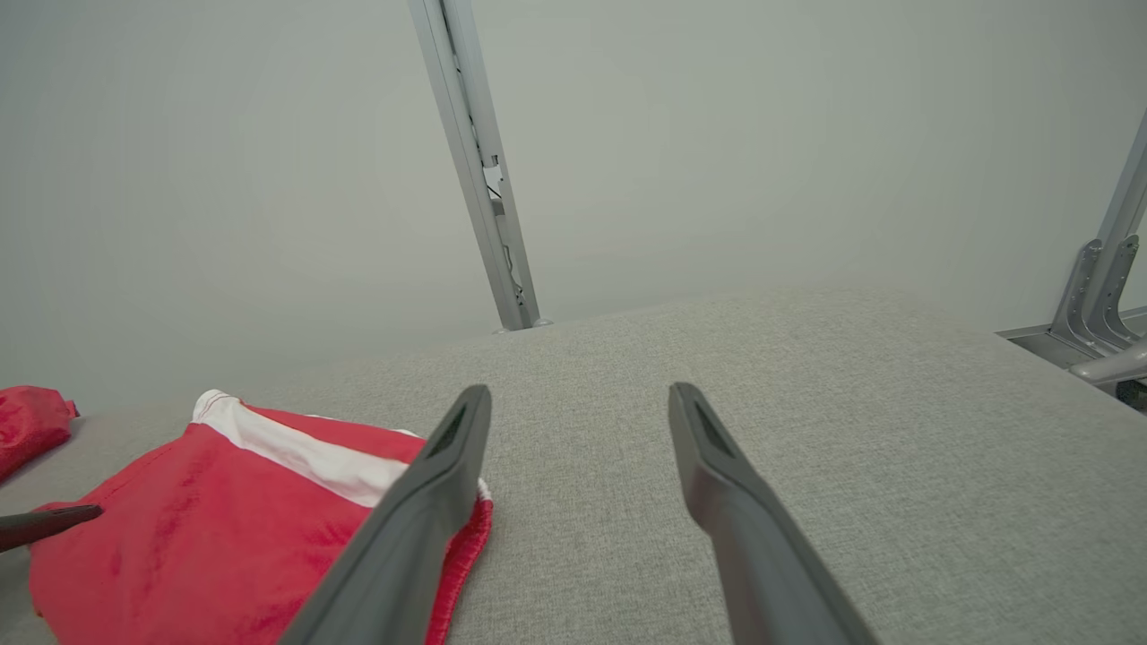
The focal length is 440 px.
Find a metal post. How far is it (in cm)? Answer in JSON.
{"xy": [475, 162], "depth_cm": 61.0}
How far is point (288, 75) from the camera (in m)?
0.55
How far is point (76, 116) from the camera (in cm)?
54.5
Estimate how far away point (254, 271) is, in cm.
66.1
